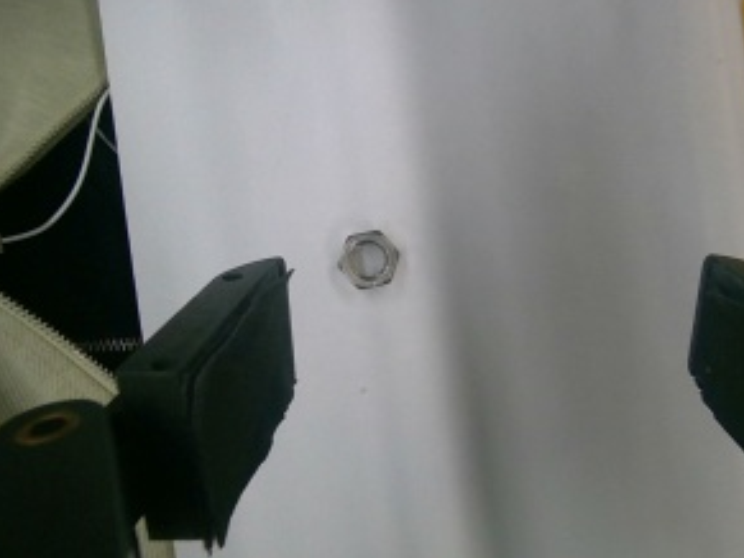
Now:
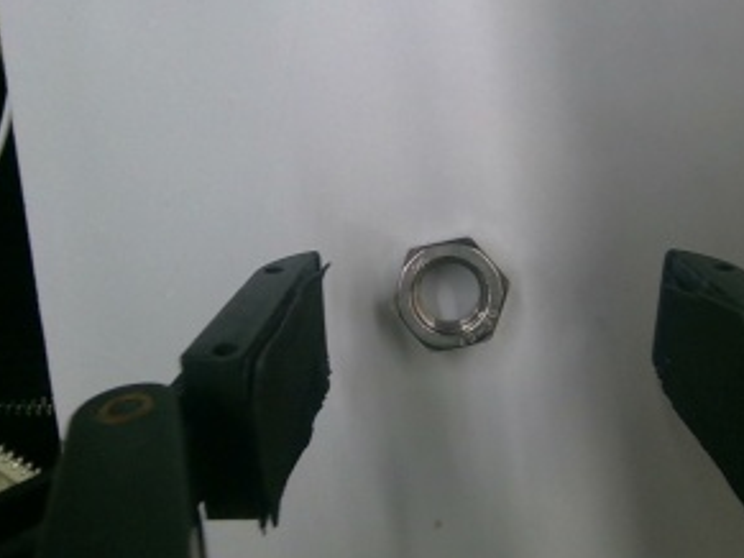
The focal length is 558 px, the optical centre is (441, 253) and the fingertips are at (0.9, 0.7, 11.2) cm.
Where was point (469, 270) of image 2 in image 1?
[378, 247]
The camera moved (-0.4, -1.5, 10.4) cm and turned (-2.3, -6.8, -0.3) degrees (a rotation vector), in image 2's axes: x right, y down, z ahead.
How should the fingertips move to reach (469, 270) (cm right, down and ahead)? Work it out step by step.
Same point in image 1: (378, 247)
Lens distortion: small
With the camera's turn undone = (378, 247) rotated by (2.3, 6.8, 0.3) degrees = (445, 225)
Disparity in y = 225 - 270 = -45 px
Pixels from centre = 225 - 253 = -28 px
Depth = (focal length * move down - pixels from centre * move ahead) / disparity = (558 * (-1.5) - (-28) * 10.4) / (-45) = (-837 - (-291.2)) / (-45) = -545.8 / (-45) = 12.1 cm
Right of the camera = (x - centre x) * depth / focal length = (469 - 441) * 12.1 / 558 = 0.6 cm
Down from the camera = (y - centre y) * depth / focal length = (270 - 253) * 12.1 / 558 = 0.4 cm
From the fingertips = (right, down, depth) - fingertips = (0.6, 0.4, 12.1) - (0.9, 0.7, 11.2) = (-0.3, -0.3, 0.9) cm
Would closing now pinch that exact spot? maybe
